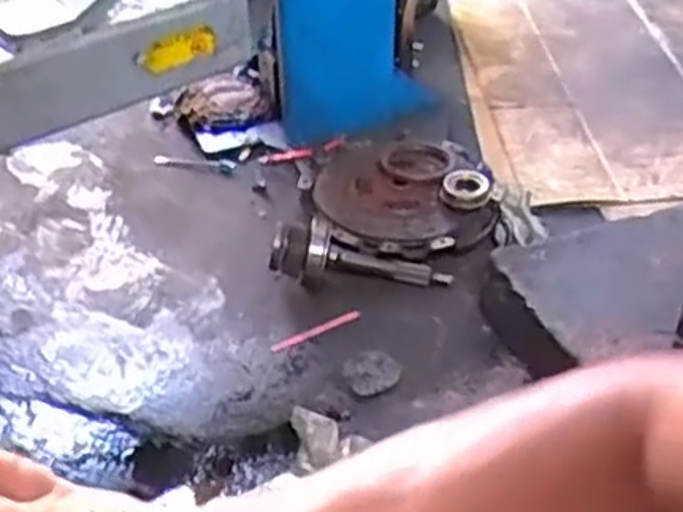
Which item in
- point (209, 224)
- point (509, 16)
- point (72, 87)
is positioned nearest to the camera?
point (72, 87)

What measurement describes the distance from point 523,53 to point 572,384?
144.5cm

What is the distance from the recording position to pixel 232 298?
3.949ft

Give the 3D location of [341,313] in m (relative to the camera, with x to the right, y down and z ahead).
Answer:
(0.000, 0.074, 1.180)

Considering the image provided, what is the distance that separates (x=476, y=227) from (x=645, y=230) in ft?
0.73

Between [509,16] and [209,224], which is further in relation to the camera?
[509,16]

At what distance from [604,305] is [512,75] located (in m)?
0.74

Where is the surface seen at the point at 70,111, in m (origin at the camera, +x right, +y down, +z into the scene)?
(-0.297, -0.158, 1.002)

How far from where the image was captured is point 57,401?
1084mm

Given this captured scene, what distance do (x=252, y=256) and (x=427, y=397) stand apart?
1.143ft

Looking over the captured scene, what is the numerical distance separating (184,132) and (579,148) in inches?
25.22

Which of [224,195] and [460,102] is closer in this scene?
[224,195]

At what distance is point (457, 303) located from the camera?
120.6 cm

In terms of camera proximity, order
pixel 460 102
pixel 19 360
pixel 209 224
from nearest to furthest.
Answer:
pixel 19 360 → pixel 209 224 → pixel 460 102

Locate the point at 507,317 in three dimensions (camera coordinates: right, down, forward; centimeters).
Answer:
(19.8, 7.4, 108.3)

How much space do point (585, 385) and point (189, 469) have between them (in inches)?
27.39

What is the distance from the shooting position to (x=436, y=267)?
123.0cm

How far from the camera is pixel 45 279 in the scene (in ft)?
4.11

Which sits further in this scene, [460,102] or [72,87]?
[460,102]

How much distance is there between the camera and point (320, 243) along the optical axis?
1182 mm

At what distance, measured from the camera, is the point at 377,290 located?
1200 millimetres

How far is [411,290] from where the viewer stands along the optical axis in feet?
3.96

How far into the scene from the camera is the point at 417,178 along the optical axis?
4.299 feet
